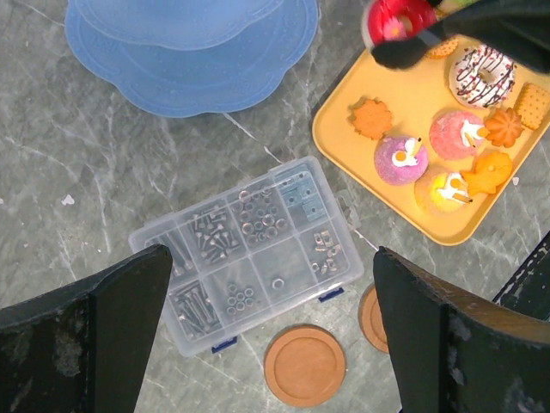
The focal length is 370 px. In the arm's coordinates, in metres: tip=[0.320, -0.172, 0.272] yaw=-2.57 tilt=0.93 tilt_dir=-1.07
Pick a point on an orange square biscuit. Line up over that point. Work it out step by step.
Orange square biscuit: pixel (535, 98)
Going straight down, the gripper lands at: (259, 234)
Gap right in the image ≈ 0.318 m
Gap up in the image ≈ 0.157 m
Image right, in the arm's axes = (cos(yaw), sin(yaw)) = (cos(-2.57), sin(-2.57)) = (-0.841, -0.541)
Image up, in the arm's axes = (-sin(yaw), cos(yaw)) = (0.541, -0.841)
Move = gap right × image right + gap up × image up = 0.318 × (-0.841, -0.541) + 0.157 × (0.541, -0.841) = (-0.183, -0.304) m
New position = tip + move = (0.320, -0.172) + (-0.183, -0.304) = (0.137, -0.476) m
Length of the move = √((-0.183)² + (-0.304)²) = 0.355 m
Lined up before the move (within 0.02 m)? 0.355 ≥ 0.02, so no
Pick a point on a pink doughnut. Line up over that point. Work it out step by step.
Pink doughnut: pixel (399, 175)
Going straight down, the gripper lands at: (259, 234)
Gap right in the image ≈ 0.148 m
Gap up in the image ≈ 0.063 m
Image right, in the arm's axes = (cos(yaw), sin(yaw)) = (cos(-2.57), sin(-2.57)) = (-0.841, -0.541)
Image up, in the arm's axes = (-sin(yaw), cos(yaw)) = (0.541, -0.841)
Move = gap right × image right + gap up × image up = 0.148 × (-0.841, -0.541) + 0.063 × (0.541, -0.841) = (-0.090, -0.133) m
New position = tip + move = (0.320, -0.172) + (-0.090, -0.133) = (0.230, -0.305) m
Length of the move = √((-0.090)² + (-0.133)²) = 0.161 m
Lined up before the move (within 0.02 m)? 0.161 ≥ 0.02, so no
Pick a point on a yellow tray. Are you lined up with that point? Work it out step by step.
Yellow tray: pixel (413, 92)
Going straight down, the gripper lands at: (259, 234)
Gap right in the image ≈ 0.174 m
Gap up in the image ≈ 0.161 m
Image right, in the arm's axes = (cos(yaw), sin(yaw)) = (cos(-2.57), sin(-2.57)) = (-0.841, -0.541)
Image up, in the arm's axes = (-sin(yaw), cos(yaw)) = (0.541, -0.841)
Move = gap right × image right + gap up × image up = 0.174 × (-0.841, -0.541) + 0.161 × (0.541, -0.841) = (-0.059, -0.230) m
New position = tip + move = (0.320, -0.172) + (-0.059, -0.230) = (0.261, -0.402) m
Length of the move = √((-0.059)² + (-0.230)²) = 0.237 m
Lined up (within 0.02 m)? 0.237 ≥ 0.02, so no
